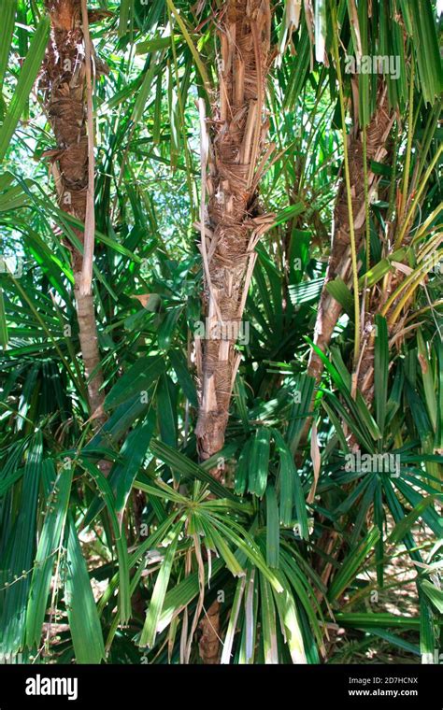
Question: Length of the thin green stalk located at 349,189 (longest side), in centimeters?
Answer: Estimated 67.0 cm.

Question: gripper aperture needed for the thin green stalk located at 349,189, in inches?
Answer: About 0.3 in, judging by the image.

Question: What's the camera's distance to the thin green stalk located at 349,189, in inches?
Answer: The thin green stalk located at 349,189 sits about 75.9 in away.

